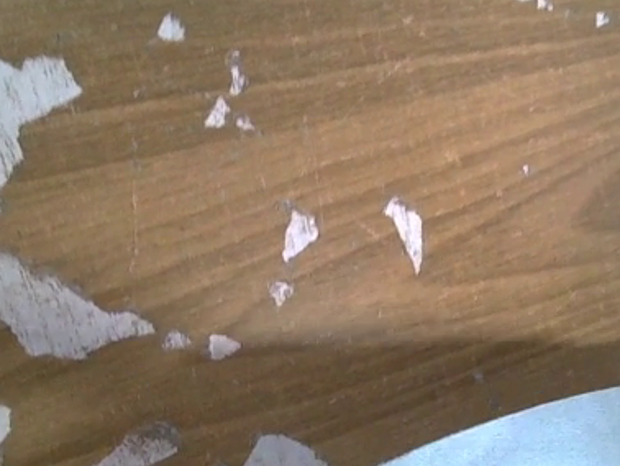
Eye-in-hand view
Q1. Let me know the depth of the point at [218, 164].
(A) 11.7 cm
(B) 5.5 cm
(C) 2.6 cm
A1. A

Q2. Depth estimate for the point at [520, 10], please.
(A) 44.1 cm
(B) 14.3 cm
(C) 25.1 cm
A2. B

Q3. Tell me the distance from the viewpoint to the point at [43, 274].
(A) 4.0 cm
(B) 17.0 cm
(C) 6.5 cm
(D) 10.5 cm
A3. D

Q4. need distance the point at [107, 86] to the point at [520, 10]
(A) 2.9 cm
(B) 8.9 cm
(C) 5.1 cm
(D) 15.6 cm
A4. B

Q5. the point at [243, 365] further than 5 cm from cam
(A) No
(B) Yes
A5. B

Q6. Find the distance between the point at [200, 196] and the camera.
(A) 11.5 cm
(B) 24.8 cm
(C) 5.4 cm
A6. A

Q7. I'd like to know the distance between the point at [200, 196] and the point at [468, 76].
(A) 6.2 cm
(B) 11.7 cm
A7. A

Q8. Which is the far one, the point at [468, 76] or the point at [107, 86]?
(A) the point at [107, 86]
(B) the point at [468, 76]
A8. B

